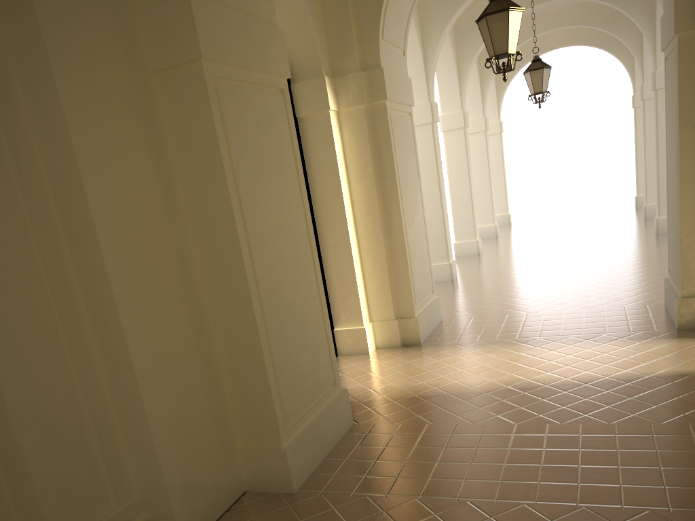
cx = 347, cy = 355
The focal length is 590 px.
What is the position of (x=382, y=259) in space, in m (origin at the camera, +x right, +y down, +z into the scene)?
(0.53, -1.45, 8.97)

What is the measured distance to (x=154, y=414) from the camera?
439cm

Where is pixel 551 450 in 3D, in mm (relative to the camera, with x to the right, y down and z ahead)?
(1800, 843, 5245)

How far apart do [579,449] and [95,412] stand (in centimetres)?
397

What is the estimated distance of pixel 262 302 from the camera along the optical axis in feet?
16.4

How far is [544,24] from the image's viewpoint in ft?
60.3

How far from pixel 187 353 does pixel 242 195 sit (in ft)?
4.41

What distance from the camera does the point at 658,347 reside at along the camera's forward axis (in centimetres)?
733

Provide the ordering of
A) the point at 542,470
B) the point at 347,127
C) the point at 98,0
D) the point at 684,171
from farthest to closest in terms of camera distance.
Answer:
the point at 347,127 > the point at 684,171 > the point at 542,470 > the point at 98,0

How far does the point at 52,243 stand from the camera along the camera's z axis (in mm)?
3992

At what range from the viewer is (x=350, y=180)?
877 cm

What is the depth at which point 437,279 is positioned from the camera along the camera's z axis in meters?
14.2

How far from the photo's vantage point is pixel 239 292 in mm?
4877

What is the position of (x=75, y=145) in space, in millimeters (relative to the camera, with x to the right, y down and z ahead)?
(-1753, -1353, 3832)

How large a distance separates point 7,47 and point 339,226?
17.7 ft

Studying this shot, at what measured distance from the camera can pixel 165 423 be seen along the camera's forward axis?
4.50 meters

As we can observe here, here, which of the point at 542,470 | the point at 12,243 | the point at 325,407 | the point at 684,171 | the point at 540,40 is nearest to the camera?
the point at 12,243

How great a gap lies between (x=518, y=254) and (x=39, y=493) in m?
14.6

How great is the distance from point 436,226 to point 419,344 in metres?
5.49

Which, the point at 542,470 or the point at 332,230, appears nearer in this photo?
the point at 542,470

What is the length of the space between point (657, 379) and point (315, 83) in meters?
5.78

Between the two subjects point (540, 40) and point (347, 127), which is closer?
point (347, 127)
